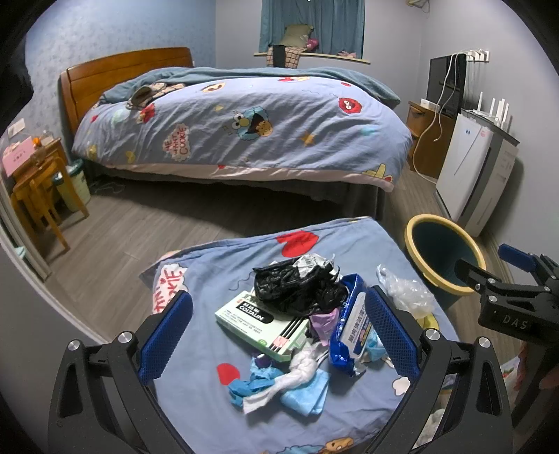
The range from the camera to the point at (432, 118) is 105 cm.
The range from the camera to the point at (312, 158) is 59 cm.
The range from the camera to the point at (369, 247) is 45 cm.
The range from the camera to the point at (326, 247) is 45 cm.
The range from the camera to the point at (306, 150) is 60 cm.
